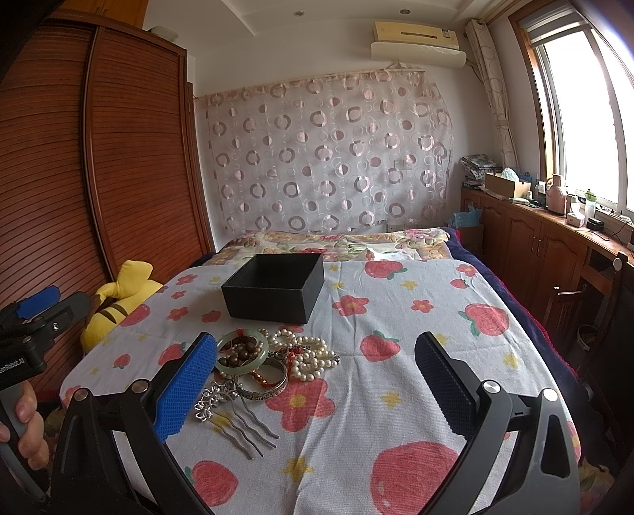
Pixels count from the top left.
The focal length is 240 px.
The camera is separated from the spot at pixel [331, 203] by 2.2 metres.
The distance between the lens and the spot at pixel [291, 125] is 1.9 metres.
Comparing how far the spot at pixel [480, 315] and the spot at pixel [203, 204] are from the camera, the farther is the spot at pixel [203, 204].
